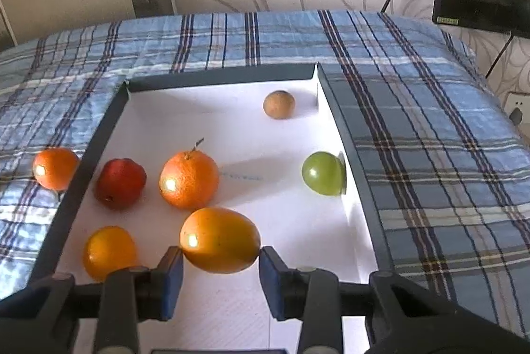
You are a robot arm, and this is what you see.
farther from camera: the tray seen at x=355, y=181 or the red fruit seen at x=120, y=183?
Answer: the red fruit
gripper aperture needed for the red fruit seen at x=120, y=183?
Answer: 32 mm
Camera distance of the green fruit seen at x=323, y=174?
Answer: 212 mm
